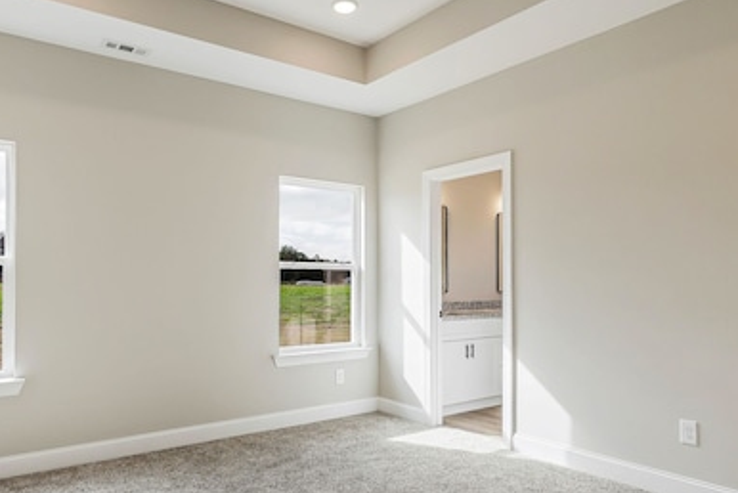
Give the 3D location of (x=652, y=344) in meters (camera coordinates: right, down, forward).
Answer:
(1.60, 0.56, 3.33)

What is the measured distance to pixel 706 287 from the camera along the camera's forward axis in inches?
124

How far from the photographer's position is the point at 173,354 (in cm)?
411

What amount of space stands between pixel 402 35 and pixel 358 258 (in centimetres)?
195

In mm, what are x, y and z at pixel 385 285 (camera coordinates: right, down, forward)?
(137, 361, 5240)

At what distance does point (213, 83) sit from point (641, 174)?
9.91 ft

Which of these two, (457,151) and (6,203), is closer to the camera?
(6,203)

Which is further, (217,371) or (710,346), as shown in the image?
(217,371)

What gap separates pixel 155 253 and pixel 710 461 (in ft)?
11.8

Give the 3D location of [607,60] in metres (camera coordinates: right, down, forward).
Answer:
(1.42, -1.11, 3.63)

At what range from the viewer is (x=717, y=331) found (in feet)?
10.1

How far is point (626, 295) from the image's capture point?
3476mm

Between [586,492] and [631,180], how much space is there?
1.81 meters

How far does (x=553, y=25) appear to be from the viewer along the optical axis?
3563 mm

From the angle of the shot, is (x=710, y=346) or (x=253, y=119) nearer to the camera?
(x=710, y=346)

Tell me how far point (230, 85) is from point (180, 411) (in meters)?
2.49

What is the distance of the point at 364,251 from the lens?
524 cm

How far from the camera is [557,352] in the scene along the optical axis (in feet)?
12.5

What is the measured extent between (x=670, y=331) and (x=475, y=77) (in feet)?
7.33

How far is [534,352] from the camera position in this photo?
394cm

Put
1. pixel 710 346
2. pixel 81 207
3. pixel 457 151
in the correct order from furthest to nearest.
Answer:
pixel 457 151, pixel 81 207, pixel 710 346

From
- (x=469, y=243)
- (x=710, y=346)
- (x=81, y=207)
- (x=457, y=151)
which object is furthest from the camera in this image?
(x=469, y=243)

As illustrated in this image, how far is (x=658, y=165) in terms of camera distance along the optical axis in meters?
3.37
